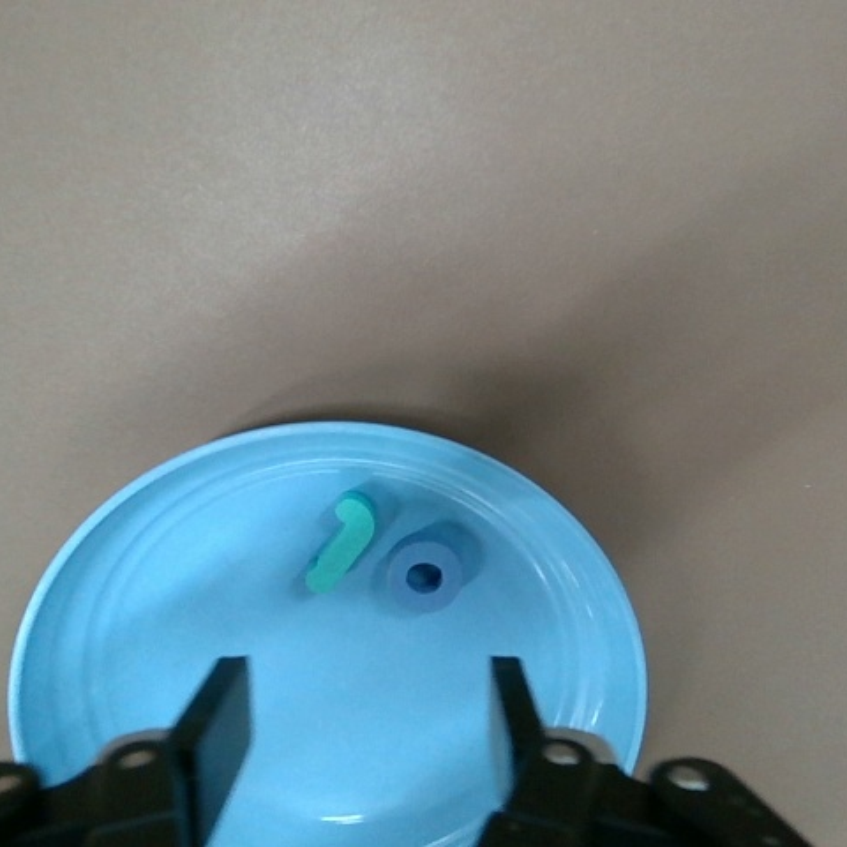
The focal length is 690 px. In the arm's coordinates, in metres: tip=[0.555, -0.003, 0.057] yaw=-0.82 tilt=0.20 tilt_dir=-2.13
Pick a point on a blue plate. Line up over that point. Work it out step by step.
Blue plate: pixel (184, 572)
Going straight down, the gripper lands at: (369, 578)
Offset right in the image ≈ -0.057 m
Offset up in the image ≈ 0.004 m
Image right, in the arm's axes = (cos(yaw), sin(yaw)) = (cos(-0.82), sin(-0.82)) = (0.682, -0.731)
Image up, in the arm's axes = (-sin(yaw), cos(yaw)) = (0.731, 0.682)
Move = offset right × image right + offset up × image up = -0.057 × (0.682, -0.731) + 0.004 × (0.731, 0.682) = (-0.036, 0.044) m
New position = tip + move = (0.555, -0.003) + (-0.036, 0.044) = (0.519, 0.041) m
Distance to move = √((-0.036)² + 0.044²) = 0.057 m
Already lined up (within 0.02 m)? 0.057 ≥ 0.02, so no
